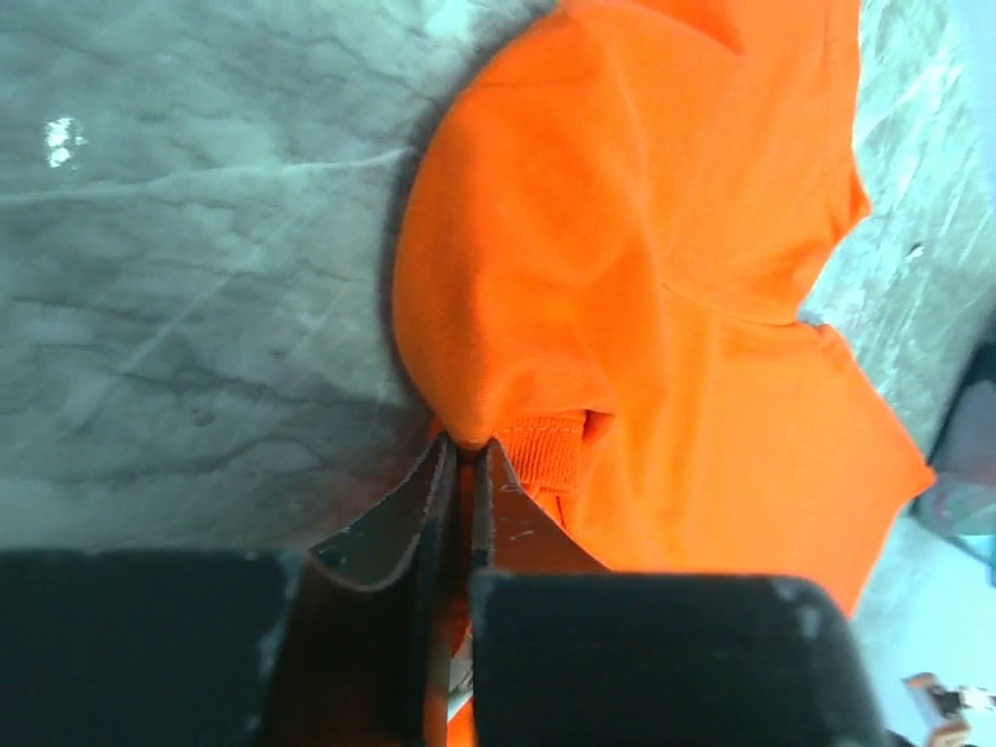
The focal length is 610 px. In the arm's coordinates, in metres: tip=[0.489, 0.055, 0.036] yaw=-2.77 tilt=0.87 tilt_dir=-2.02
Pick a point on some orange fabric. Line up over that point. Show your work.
Orange fabric: pixel (638, 193)
Going straight down, the gripper lands at: (425, 424)
Offset right in the image ≈ 0.060 m
Offset up in the image ≈ 0.059 m
Image right, in the arm's axes = (cos(yaw), sin(yaw)) = (cos(-2.77), sin(-2.77)) = (-0.932, -0.363)
Image up, in the arm's axes = (-sin(yaw), cos(yaw)) = (0.363, -0.932)
Move = offset right × image right + offset up × image up = 0.060 × (-0.932, -0.363) + 0.059 × (0.363, -0.932) = (-0.035, -0.077) m
New position = tip + move = (0.489, 0.055) + (-0.035, -0.077) = (0.454, -0.022) m
Length of the move = √((-0.035)² + (-0.077)²) = 0.085 m
Lined up already (within 0.02 m)? 0.085 ≥ 0.02, so no
